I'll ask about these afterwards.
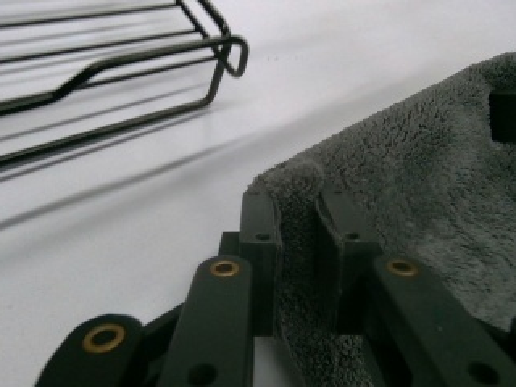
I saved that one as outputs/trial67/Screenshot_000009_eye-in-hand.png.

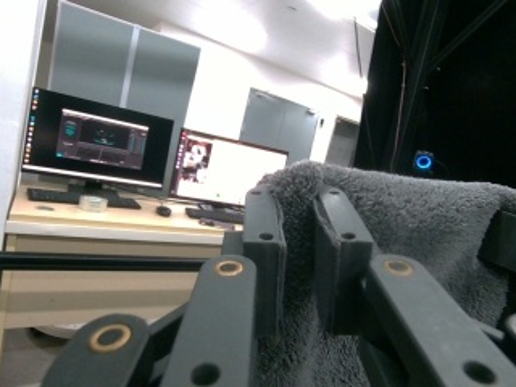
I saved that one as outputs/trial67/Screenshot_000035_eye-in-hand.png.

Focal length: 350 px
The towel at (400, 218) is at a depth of 13.9 centimeters.
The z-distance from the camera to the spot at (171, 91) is 191.4 centimeters.
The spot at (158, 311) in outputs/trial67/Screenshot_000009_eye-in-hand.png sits 12.8 centimeters from the camera.
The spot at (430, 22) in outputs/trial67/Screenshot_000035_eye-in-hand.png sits 140.3 centimeters from the camera.
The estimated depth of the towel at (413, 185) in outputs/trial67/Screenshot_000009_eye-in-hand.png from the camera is 13.9 centimeters.
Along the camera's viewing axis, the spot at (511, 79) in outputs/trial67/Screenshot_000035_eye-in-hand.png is 125.3 centimeters out.
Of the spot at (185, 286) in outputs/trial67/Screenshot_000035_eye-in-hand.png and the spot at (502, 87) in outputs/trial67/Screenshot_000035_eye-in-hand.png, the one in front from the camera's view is the spot at (502, 87) in outputs/trial67/Screenshot_000035_eye-in-hand.png.
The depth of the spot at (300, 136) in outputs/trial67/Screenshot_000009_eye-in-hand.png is 19.4 centimeters.
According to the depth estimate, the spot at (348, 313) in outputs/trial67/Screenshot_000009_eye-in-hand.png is 7.8 centimeters from the camera.
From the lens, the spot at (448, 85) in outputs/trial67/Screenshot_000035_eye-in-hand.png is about 145.5 centimeters away.
